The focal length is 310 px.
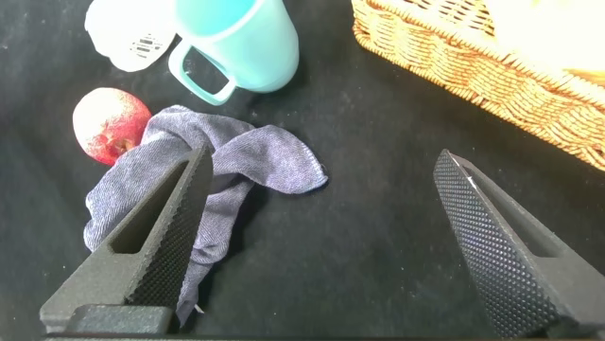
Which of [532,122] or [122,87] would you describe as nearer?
[532,122]

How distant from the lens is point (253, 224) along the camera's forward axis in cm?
26.8

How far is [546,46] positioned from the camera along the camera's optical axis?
0.180 m

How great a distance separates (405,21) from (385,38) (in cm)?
3.7

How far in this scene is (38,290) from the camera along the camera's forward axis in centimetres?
32.4

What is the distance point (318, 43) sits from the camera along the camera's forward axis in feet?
0.948

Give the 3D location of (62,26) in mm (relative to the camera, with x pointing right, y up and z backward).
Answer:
(-325, 201, -415)

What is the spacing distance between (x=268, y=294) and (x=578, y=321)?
216 mm

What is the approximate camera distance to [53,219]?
0.338m

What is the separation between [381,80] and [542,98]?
115 millimetres

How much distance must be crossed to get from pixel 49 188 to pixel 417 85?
1.337ft

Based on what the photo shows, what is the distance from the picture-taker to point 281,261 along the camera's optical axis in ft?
0.833

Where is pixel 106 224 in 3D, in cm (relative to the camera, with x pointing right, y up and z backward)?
(-14.3, -3.8, -22.4)

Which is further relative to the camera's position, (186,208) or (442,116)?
(442,116)

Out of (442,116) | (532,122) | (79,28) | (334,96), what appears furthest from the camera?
(79,28)

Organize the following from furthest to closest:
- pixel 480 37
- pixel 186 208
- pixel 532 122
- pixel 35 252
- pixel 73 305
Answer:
pixel 35 252 → pixel 532 122 → pixel 480 37 → pixel 186 208 → pixel 73 305

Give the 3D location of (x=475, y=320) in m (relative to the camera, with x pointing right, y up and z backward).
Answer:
(0.118, -0.099, -0.205)

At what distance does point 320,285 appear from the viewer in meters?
0.240

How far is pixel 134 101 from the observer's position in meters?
0.294

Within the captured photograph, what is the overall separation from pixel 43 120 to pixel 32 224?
0.423 feet

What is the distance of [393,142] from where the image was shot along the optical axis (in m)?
0.248

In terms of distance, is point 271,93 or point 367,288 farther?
point 271,93

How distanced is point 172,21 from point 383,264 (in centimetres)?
23.5
